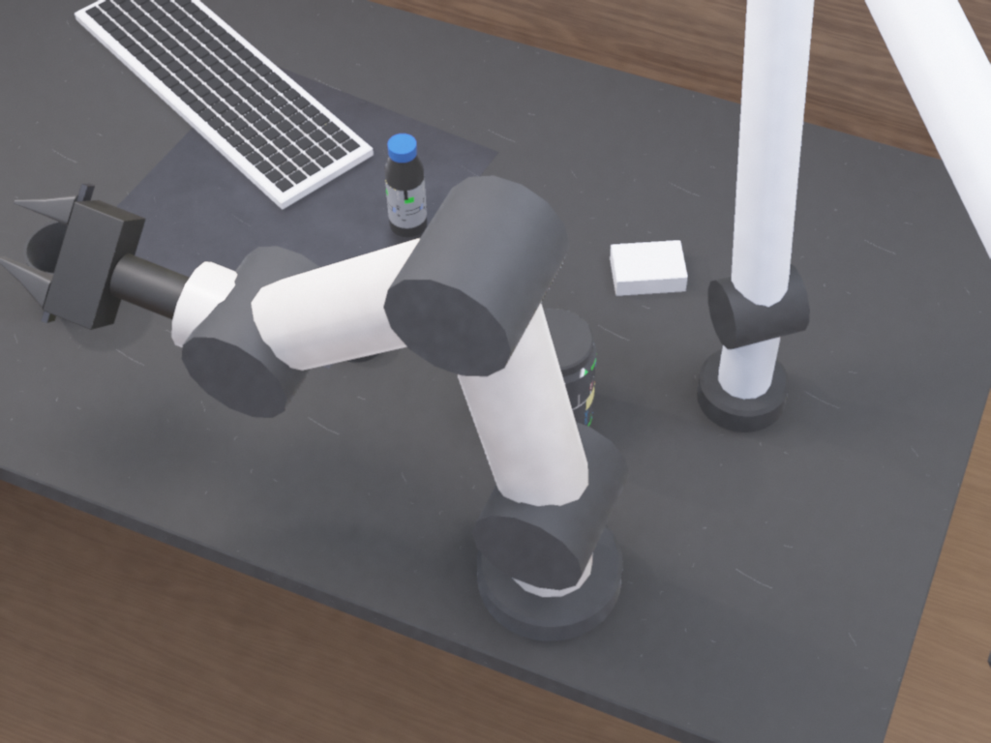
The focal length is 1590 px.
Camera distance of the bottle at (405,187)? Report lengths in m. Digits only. 1.70
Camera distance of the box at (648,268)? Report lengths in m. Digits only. 1.69
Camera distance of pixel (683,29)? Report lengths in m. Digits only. 1.90
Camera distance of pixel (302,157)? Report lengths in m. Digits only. 1.81
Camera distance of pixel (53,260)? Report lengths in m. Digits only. 1.69
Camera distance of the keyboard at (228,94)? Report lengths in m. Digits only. 1.88
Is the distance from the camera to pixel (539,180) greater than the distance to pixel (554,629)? Yes
